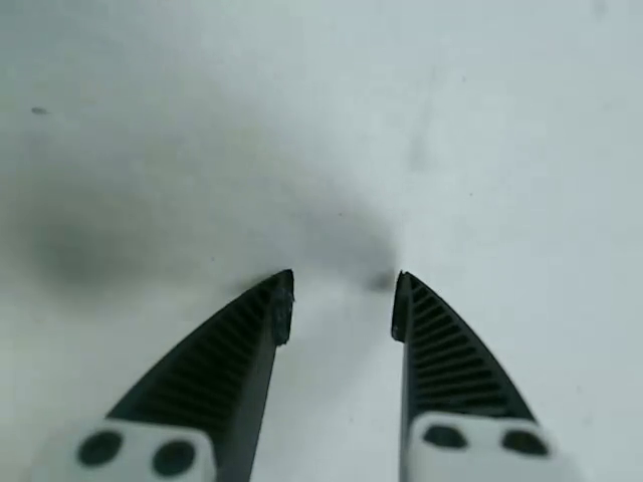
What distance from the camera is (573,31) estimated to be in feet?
0.380

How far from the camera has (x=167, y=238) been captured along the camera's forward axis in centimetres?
12.3

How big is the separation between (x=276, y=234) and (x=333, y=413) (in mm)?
68

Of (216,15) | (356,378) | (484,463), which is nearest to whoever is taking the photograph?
(484,463)

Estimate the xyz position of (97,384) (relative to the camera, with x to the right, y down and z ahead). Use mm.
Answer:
(-70, 43, 137)

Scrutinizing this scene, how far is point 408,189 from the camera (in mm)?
126

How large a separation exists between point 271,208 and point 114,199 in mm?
40

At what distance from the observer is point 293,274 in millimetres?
132

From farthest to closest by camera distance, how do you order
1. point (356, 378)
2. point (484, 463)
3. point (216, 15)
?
point (356, 378) > point (216, 15) > point (484, 463)

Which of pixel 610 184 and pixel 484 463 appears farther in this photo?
pixel 610 184

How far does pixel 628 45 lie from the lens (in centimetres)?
11.9

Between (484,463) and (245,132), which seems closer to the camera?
(484,463)

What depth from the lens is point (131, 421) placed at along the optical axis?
8.1 centimetres

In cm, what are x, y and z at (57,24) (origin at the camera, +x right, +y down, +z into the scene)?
(-6.1, -4.8, 10.1)

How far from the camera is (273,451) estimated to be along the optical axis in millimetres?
156

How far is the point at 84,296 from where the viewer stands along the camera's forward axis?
0.126 metres

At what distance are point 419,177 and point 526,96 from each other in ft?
0.114

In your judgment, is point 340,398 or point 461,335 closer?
point 461,335

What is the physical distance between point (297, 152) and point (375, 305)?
0.175 ft

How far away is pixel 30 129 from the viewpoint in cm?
10.8

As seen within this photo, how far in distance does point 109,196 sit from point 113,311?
34 millimetres

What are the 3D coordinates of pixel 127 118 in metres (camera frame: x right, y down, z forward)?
(-0.049, -0.030, 0.110)

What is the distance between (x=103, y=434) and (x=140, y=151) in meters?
0.067
